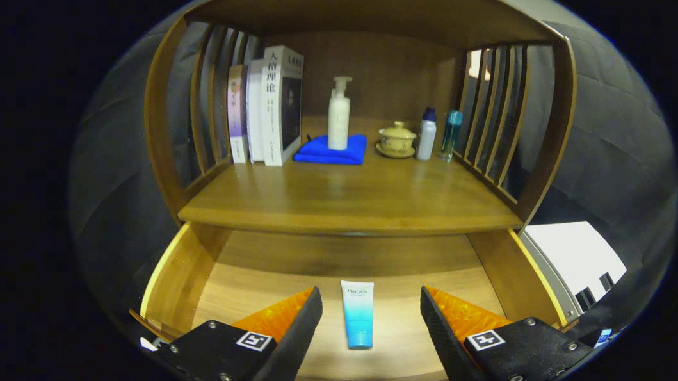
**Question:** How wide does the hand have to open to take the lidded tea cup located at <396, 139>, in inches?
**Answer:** About 2.8 inches.

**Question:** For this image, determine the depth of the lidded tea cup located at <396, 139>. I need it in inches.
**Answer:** Depth: 16.3 inches.

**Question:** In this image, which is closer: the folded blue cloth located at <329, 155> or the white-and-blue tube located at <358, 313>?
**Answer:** The white-and-blue tube is in front.

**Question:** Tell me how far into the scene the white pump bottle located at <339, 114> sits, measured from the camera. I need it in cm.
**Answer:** The depth is 38.7 centimeters.

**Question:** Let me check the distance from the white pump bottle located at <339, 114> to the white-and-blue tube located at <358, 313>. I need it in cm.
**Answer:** Straight line: 40.0 centimeters.

